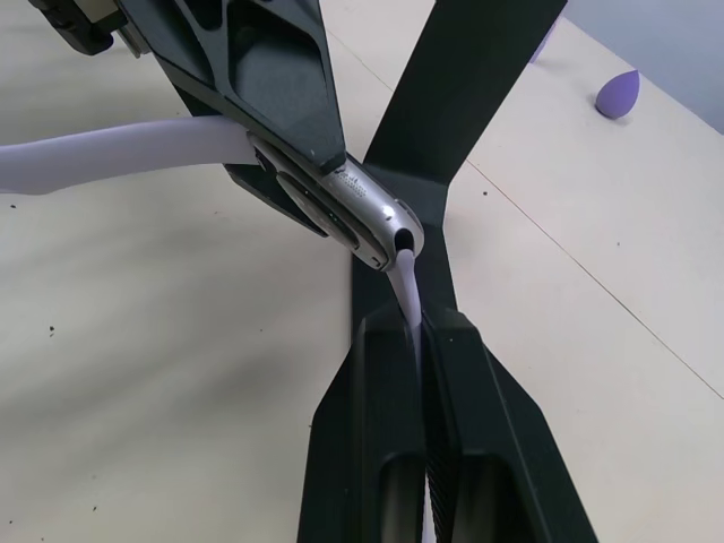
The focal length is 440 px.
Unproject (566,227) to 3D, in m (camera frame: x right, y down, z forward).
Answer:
(0.141, -0.027, 0.304)

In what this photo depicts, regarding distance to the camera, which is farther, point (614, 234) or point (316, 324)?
point (614, 234)

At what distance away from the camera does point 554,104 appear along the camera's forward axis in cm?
42.5

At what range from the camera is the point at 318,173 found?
0.230 feet

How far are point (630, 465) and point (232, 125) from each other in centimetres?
22.5

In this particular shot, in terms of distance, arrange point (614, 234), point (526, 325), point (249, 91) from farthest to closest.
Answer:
point (614, 234)
point (526, 325)
point (249, 91)

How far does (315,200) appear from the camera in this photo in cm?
8.1

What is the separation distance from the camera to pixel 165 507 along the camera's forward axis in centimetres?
13.4

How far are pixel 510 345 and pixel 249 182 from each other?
0.166 meters

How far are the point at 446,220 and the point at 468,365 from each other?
0.205 metres

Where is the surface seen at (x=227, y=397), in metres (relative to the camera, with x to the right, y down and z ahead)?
(-0.048, 0.047, 0.160)

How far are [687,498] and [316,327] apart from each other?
7.42 inches

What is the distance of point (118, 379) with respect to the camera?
5.96 inches

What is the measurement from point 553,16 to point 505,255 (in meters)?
0.132

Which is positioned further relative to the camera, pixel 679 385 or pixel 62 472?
pixel 679 385

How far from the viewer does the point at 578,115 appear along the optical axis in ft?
1.403

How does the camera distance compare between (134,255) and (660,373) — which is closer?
(134,255)

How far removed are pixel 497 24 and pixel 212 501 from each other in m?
0.200

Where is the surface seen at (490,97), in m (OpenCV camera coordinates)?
(0.059, -0.078, 0.203)

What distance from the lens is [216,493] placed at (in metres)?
0.141

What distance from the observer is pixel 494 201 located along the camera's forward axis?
294mm

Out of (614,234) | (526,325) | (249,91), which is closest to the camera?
(249,91)

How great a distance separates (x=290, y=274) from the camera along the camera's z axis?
7.95 inches
